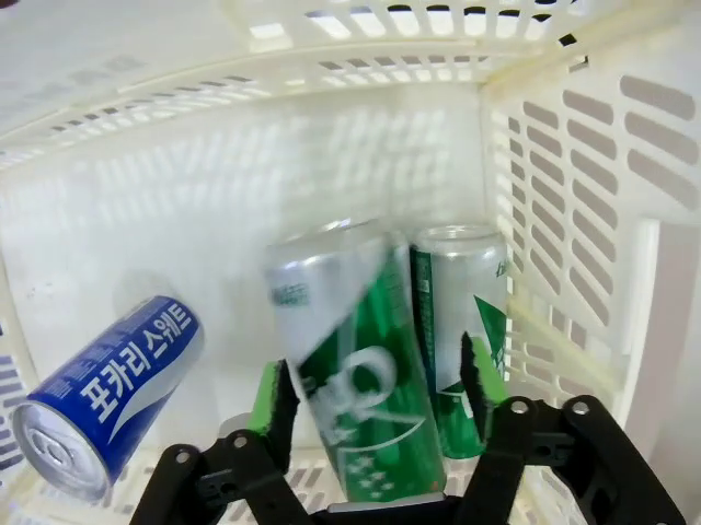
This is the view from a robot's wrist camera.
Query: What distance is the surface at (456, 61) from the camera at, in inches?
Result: 6.1 inches
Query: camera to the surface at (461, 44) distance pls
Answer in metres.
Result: 0.128 metres
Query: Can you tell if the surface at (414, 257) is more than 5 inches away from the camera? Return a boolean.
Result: True
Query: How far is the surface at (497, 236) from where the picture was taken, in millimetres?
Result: 195 millimetres
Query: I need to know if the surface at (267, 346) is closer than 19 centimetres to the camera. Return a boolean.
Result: False
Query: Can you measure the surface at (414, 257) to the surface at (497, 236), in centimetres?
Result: 4.5 centimetres
